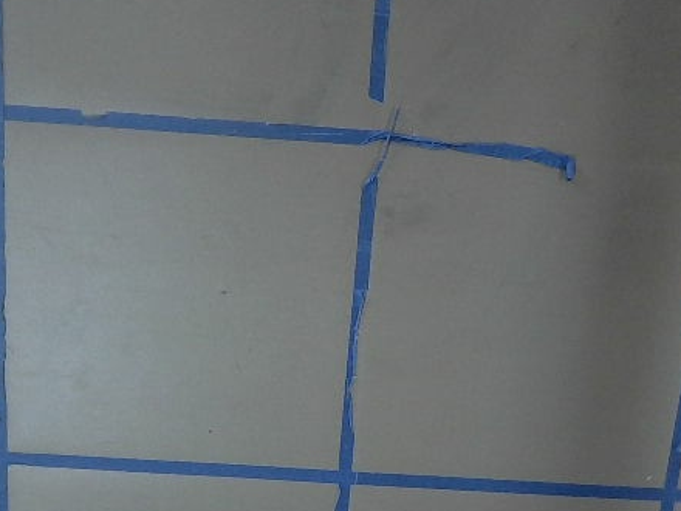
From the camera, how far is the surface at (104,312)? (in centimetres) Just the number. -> 48.7
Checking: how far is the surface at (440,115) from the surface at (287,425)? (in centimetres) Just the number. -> 23.6
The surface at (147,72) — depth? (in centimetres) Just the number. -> 46.7
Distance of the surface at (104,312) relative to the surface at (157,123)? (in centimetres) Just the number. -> 13.2
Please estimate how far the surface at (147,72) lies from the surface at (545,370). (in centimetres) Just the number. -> 33.4
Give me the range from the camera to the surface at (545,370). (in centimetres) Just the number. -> 50.0
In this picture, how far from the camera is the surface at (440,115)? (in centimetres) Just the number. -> 47.5
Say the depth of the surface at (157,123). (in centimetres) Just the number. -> 47.1
